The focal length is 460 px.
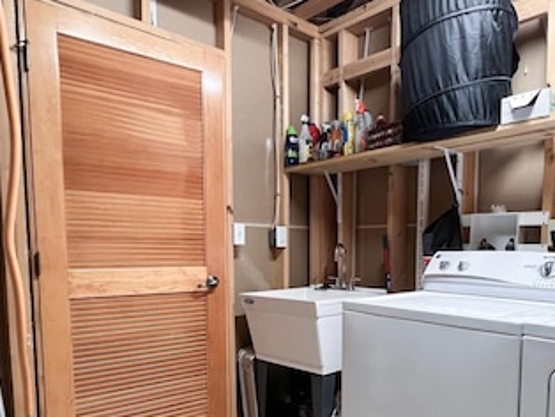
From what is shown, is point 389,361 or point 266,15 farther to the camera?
point 266,15

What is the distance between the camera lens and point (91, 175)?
7.47 ft

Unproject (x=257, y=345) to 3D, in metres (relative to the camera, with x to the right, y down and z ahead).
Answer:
(-0.10, 0.77, 2.51)

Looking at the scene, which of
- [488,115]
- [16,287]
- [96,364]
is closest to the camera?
[16,287]

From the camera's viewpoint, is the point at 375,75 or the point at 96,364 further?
the point at 375,75

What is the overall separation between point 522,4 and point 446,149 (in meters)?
0.74

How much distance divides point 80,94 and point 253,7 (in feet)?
3.81

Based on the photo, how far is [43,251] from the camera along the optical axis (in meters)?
2.13

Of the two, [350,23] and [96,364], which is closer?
[96,364]

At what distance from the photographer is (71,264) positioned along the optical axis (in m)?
2.19

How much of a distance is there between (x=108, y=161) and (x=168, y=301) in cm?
71

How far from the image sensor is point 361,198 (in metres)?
3.06

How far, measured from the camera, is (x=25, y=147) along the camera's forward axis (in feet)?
7.00

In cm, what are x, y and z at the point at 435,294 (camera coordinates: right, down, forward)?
(69, 37, 188)

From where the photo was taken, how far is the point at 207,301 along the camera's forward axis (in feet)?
8.24

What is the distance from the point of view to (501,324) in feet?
3.93

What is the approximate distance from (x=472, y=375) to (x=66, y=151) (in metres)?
1.90

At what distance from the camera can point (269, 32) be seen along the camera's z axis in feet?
10.2

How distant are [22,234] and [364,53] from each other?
7.16 ft

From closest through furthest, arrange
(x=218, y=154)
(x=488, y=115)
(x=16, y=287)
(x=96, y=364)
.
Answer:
1. (x=16, y=287)
2. (x=488, y=115)
3. (x=96, y=364)
4. (x=218, y=154)

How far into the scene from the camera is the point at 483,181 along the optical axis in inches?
93.0

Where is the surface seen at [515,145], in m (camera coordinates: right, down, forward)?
(1.19, -0.30, 2.23)

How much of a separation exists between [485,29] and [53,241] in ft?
6.46
